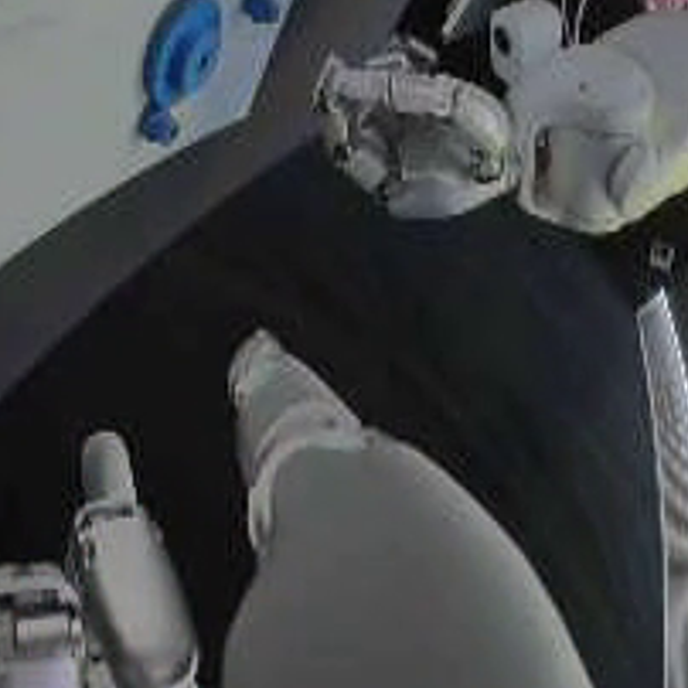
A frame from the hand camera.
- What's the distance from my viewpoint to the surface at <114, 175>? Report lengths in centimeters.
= 28.7
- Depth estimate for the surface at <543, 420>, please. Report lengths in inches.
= 58.0
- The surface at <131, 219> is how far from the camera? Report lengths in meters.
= 0.354
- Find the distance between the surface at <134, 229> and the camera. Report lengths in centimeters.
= 37.0
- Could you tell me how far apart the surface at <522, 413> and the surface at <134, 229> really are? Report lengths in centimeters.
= 130.9
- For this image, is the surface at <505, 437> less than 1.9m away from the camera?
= yes
